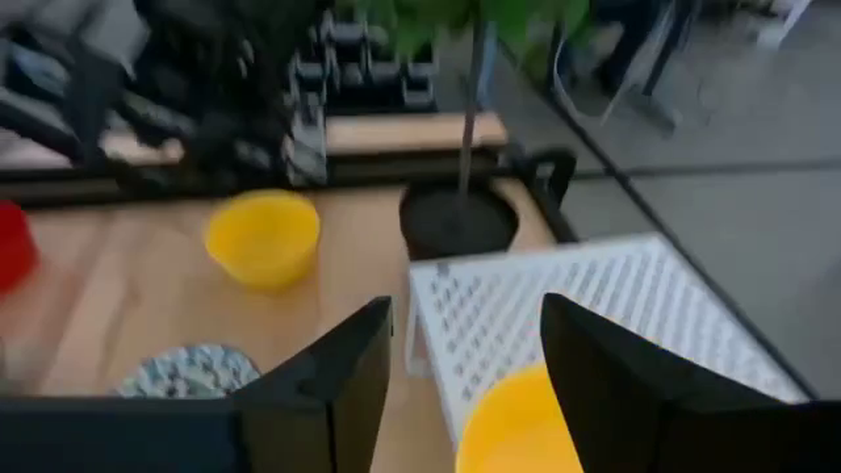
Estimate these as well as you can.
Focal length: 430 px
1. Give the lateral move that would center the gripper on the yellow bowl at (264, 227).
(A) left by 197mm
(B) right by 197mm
A
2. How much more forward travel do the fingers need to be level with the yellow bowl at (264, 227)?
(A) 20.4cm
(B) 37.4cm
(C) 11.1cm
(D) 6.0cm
B
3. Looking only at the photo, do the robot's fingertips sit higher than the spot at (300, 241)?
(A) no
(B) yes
A
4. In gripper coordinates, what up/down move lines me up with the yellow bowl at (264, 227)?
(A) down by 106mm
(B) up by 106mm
A
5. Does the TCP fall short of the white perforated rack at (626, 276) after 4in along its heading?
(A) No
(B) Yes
B
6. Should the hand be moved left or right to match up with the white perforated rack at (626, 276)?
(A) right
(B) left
A
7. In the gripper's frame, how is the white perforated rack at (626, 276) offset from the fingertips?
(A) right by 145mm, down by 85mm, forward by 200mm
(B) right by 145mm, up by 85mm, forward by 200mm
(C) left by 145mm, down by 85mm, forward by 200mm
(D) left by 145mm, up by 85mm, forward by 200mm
A
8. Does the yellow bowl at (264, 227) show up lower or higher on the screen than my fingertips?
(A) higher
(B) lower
A
